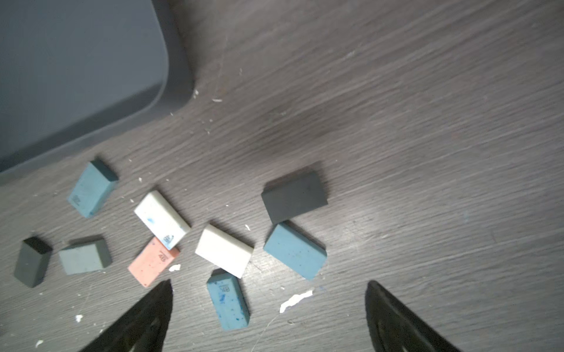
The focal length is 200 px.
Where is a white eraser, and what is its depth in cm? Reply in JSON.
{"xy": [222, 250], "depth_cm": 16.4}
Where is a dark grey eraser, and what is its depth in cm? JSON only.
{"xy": [294, 198], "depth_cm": 14.9}
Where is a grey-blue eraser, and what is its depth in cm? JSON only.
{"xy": [286, 246], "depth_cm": 15.4}
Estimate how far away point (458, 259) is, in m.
0.14
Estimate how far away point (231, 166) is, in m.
0.16
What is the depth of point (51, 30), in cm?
16.5
